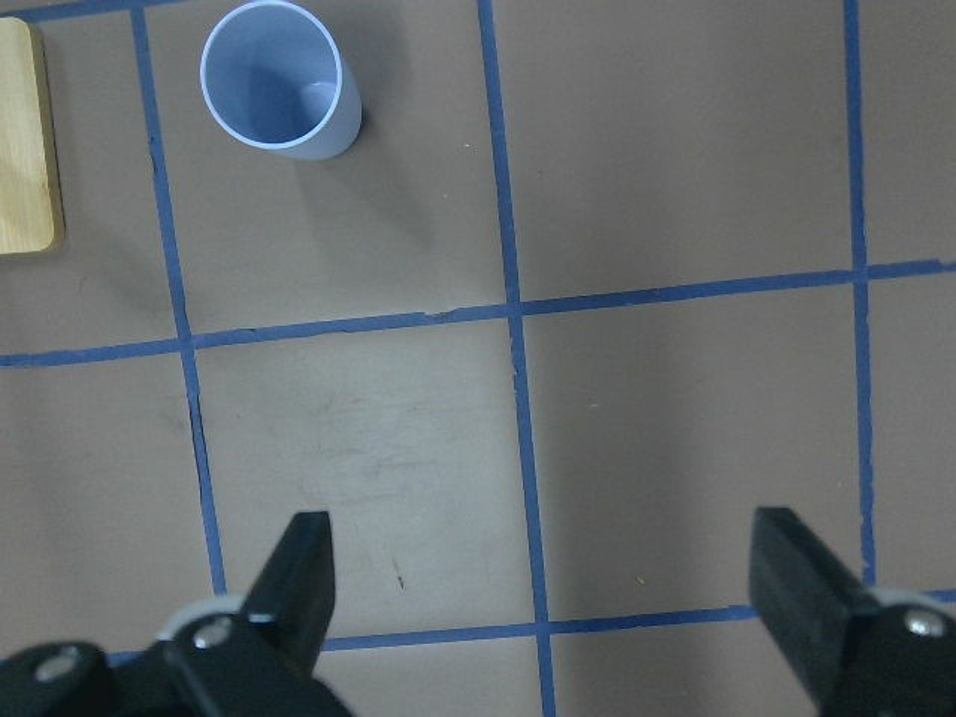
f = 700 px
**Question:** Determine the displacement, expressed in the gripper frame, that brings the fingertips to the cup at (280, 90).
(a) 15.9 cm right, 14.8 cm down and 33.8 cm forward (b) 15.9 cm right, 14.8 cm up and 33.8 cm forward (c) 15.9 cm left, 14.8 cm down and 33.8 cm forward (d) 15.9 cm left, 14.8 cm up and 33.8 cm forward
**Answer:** d

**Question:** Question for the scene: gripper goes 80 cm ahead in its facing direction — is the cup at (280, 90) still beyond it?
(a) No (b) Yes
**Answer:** a

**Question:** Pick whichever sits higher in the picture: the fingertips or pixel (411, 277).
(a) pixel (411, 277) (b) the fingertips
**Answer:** a

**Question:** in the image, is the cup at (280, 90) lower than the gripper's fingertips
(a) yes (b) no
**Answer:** b

